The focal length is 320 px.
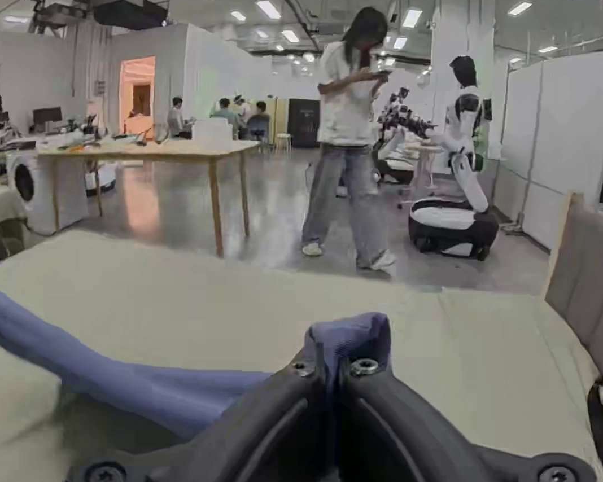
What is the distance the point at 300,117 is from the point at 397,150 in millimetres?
3632

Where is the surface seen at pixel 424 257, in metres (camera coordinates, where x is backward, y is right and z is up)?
(-2.290, 0.919, -0.131)

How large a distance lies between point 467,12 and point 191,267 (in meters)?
6.037

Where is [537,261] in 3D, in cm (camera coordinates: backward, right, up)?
(-218.3, 194.5, -20.7)

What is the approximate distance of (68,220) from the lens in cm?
247.8

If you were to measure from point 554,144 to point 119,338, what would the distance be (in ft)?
10.564

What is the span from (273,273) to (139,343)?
507mm

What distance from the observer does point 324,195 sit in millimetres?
2104

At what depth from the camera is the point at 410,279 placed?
199.2cm

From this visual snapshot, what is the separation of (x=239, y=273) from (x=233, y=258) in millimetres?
1194

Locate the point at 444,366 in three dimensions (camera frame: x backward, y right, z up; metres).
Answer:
(-0.644, 0.315, -0.291)

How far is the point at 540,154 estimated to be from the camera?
2.377 metres

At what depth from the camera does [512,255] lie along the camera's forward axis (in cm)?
229.7

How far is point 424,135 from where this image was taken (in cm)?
203.3

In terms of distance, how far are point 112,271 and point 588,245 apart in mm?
1494

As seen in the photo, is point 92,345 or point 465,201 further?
point 465,201

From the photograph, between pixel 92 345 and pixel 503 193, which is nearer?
pixel 92 345

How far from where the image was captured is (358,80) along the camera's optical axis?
168.1 cm

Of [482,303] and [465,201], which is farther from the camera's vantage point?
[465,201]

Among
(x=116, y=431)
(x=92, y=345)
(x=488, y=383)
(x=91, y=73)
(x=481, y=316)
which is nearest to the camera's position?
(x=116, y=431)

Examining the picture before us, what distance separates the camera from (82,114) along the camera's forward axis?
620.9 centimetres

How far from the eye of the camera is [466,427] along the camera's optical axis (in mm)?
480

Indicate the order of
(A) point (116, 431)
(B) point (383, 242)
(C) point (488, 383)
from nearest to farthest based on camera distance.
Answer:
1. (A) point (116, 431)
2. (C) point (488, 383)
3. (B) point (383, 242)
